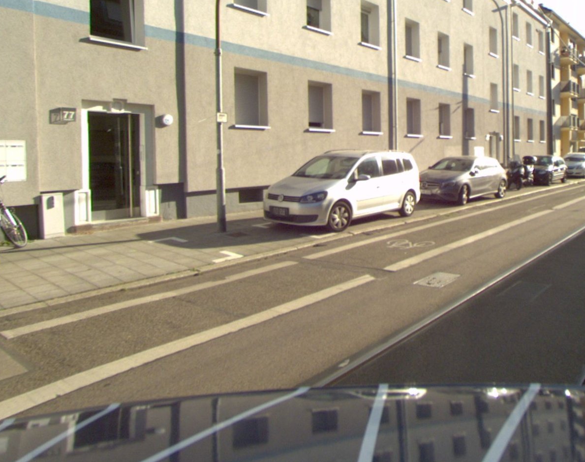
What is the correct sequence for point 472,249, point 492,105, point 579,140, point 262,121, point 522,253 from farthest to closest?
point 579,140
point 492,105
point 262,121
point 472,249
point 522,253

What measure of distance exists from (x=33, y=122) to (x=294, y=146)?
19.8 feet

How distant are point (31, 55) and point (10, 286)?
4229 mm

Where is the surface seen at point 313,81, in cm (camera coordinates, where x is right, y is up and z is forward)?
(68, 440, 1295)

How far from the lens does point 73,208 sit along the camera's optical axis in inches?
378

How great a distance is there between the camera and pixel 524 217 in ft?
36.7

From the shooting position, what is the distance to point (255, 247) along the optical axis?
8.68m

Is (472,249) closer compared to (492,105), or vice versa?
(472,249)

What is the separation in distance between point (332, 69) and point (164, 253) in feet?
26.2

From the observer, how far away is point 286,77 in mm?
12285

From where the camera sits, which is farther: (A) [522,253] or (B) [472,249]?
(B) [472,249]

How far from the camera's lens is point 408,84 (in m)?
16.3

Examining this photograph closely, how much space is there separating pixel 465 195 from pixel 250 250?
7.48 meters

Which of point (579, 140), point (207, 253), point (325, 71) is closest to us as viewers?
point (207, 253)

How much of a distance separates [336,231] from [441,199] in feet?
16.0

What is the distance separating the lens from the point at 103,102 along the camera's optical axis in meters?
9.46

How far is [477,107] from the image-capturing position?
67.2ft

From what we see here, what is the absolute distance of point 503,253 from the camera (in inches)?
281

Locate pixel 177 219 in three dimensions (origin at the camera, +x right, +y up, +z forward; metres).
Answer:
(-2.45, 0.32, 10.99)

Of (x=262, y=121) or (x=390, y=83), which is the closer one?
(x=262, y=121)

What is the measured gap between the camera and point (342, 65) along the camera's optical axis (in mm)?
13643

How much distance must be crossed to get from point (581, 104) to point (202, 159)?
128 feet

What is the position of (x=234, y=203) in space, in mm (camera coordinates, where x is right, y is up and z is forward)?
(-1302, 724, 11801)
